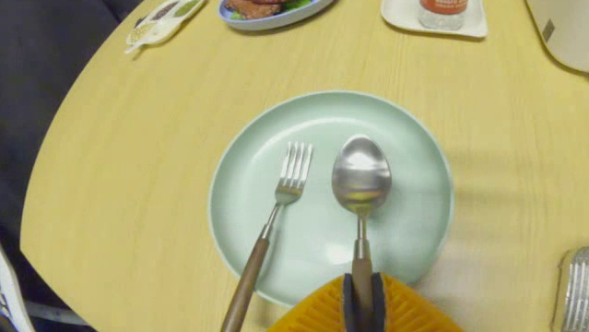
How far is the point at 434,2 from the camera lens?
26.3cm

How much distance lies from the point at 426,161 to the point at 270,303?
0.20 m

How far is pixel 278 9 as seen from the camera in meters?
0.39

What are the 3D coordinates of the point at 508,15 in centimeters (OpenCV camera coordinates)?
(29.4, -25.4, 29.1)

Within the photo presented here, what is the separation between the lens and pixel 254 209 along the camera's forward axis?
269 mm

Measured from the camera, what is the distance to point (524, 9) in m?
0.29

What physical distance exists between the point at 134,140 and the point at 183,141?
10.4cm

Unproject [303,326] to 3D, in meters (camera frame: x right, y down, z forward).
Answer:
(-0.001, 0.069, 0.096)

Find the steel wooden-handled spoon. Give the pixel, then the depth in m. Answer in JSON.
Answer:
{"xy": [361, 183], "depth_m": 0.198}

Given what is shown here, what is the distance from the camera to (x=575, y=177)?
0.613 feet

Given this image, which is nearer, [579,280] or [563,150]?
[579,280]

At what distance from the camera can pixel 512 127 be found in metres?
0.23

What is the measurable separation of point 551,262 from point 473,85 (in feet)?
0.74

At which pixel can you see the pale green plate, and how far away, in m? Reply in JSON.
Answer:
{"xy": [252, 179], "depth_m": 0.282}

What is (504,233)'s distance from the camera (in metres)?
0.20

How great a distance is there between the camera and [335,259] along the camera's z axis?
22.9 centimetres

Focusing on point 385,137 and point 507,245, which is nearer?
point 507,245

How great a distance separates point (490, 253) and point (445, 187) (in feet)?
0.25

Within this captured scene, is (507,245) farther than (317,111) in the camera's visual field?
No
